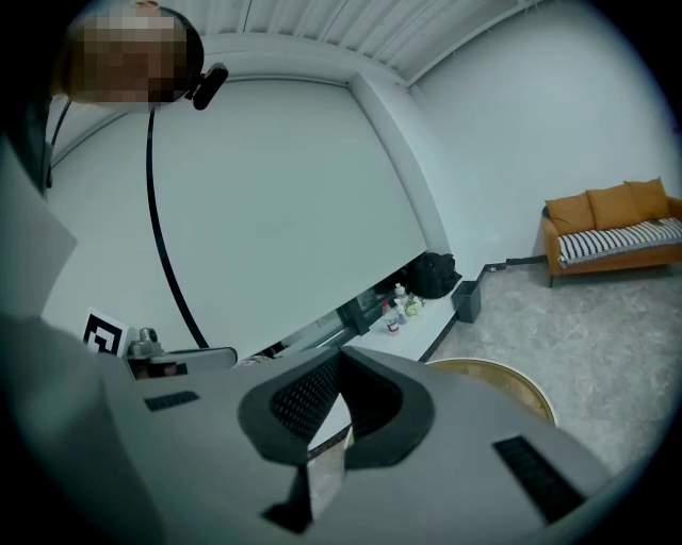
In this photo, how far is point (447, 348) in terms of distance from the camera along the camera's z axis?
1034 mm

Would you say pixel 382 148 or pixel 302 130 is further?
pixel 382 148

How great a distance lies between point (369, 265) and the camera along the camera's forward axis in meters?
1.044

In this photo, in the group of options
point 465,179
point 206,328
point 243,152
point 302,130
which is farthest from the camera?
point 465,179

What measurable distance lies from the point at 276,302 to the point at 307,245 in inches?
13.71

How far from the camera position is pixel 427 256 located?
1.165m

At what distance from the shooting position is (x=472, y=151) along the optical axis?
1293 millimetres

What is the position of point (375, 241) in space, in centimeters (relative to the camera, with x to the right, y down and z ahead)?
(24.0, -20.6, 108.5)

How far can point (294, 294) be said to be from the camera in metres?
0.822

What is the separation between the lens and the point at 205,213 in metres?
0.635

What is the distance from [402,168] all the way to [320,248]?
1066 millimetres

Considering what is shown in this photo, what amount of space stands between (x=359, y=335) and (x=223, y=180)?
125.7cm

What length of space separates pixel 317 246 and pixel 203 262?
0.593 meters

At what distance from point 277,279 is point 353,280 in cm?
44.5

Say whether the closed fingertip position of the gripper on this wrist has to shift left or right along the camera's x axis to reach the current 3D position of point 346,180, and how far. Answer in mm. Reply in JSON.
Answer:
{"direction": "right", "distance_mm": 48}

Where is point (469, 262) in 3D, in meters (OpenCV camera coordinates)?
(1.316, -0.086, 1.389)

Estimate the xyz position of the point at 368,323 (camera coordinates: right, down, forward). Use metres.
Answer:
(0.201, 0.385, 1.139)

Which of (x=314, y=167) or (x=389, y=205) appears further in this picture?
(x=389, y=205)

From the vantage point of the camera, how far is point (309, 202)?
886 mm

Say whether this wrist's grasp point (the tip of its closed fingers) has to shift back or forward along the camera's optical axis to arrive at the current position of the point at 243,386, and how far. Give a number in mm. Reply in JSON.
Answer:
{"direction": "back", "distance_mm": 51}

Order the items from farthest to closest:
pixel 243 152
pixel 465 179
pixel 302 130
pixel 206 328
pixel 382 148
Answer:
pixel 465 179
pixel 382 148
pixel 302 130
pixel 243 152
pixel 206 328

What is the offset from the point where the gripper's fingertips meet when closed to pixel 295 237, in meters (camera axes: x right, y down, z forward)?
(-0.236, -0.231, 0.734)

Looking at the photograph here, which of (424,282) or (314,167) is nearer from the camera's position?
(314,167)

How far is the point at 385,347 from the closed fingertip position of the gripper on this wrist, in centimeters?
89.7

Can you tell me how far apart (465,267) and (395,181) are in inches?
41.09

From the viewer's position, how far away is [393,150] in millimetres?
1195

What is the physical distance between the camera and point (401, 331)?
3.078ft
